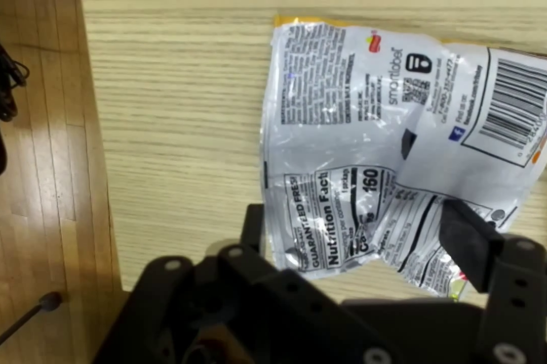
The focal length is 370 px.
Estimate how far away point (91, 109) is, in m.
1.056
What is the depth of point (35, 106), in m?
1.091
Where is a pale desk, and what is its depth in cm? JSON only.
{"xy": [175, 126], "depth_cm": 19.7}
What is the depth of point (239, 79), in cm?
18.2
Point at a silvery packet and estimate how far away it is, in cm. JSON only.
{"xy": [342, 144], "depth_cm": 15.9}
